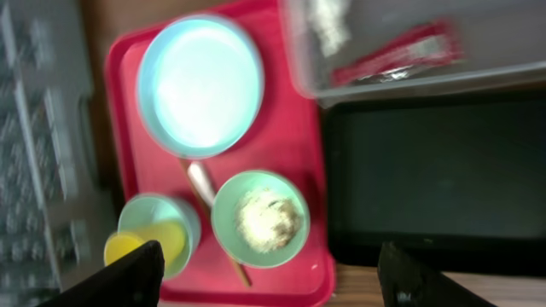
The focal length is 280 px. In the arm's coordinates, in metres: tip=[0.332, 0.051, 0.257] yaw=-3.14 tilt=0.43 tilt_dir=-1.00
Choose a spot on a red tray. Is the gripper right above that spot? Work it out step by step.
Red tray: at (279, 148)
Where the gripper would land: (321, 167)
Offset right in the image ≈ -0.055 m
Offset up in the image ≈ 0.022 m
Image right, in the arm's axes = (cos(yaw), sin(yaw)) = (cos(-3.14), sin(-3.14)) = (-1.000, -0.002)
Image up, in the arm's axes = (-sin(yaw), cos(yaw)) = (0.002, -1.000)
Move = offset right * image right + offset up * image up = -0.055 * (-1.000, -0.002) + 0.022 * (0.002, -1.000) = (0.055, -0.022) m
Target = tip + move = (0.332, 0.051) + (0.055, -0.022) = (0.387, 0.029) m
Distance to move = sqrt(0.055^2 + (-0.022)^2) = 0.059 m
Lined up (within 0.02 m)? 0.059 >= 0.02, so no
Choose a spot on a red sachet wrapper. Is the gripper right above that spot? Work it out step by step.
Red sachet wrapper: at (425, 48)
Where the gripper would land: (321, 167)
Offset right in the image ≈ 0.110 m
Offset up in the image ≈ 0.137 m
Image right, in the arm's axes = (cos(yaw), sin(yaw)) = (cos(-3.14), sin(-3.14)) = (-1.000, -0.002)
Image up, in the arm's axes = (-sin(yaw), cos(yaw)) = (0.002, -1.000)
Move = offset right * image right + offset up * image up = 0.110 * (-1.000, -0.002) + 0.137 * (0.002, -1.000) = (-0.110, -0.137) m
Target = tip + move = (0.332, 0.051) + (-0.110, -0.137) = (0.222, -0.086) m
Distance to move = sqrt((-0.110)^2 + (-0.137)^2) = 0.176 m
Lined up (within 0.02 m)? 0.176 >= 0.02, so no
